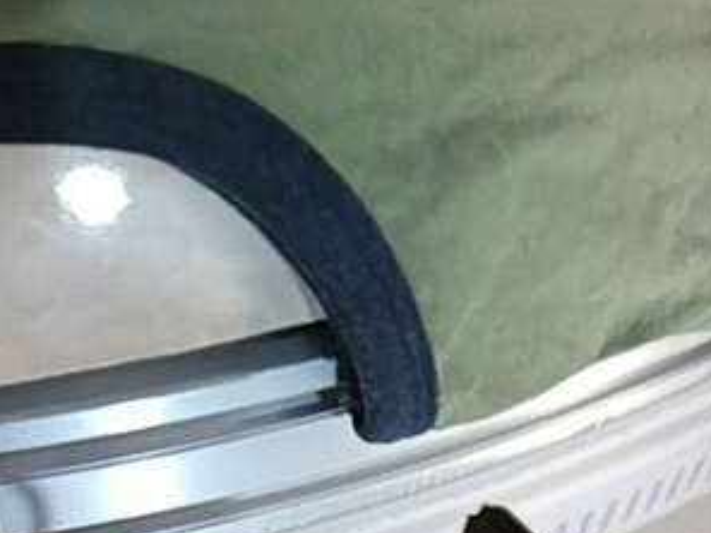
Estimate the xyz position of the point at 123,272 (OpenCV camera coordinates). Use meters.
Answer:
(-0.045, 0.002, 0.155)

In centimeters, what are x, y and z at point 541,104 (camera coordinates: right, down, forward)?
(4.2, -3.5, 17.7)

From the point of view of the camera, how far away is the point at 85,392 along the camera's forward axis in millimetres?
166

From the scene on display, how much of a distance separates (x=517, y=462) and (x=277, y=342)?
0.322 ft

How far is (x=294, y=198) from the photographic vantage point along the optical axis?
0.153 meters

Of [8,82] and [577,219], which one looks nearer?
[8,82]

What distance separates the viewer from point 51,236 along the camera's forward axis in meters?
0.145

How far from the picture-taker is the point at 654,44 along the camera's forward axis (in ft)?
0.600

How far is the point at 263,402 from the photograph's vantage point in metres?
0.187

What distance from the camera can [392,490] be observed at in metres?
0.222

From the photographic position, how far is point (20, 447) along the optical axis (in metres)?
0.167

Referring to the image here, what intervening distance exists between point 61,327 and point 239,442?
55 mm

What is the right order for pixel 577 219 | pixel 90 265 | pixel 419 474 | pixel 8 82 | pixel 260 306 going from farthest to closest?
pixel 419 474 > pixel 577 219 > pixel 260 306 > pixel 90 265 > pixel 8 82

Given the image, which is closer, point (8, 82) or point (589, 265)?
point (8, 82)

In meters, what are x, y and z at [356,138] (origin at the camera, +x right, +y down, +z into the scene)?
(0.000, -0.025, 0.161)

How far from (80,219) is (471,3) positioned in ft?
0.287

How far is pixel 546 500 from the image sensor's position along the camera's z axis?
257mm

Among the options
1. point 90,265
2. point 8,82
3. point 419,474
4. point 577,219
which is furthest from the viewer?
point 419,474

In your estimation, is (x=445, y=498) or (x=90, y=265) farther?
(x=445, y=498)

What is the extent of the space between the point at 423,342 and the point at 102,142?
0.082 metres

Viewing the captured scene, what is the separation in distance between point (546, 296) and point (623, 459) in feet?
0.313

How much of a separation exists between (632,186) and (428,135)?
0.066 m

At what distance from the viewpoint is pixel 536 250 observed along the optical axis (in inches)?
7.76
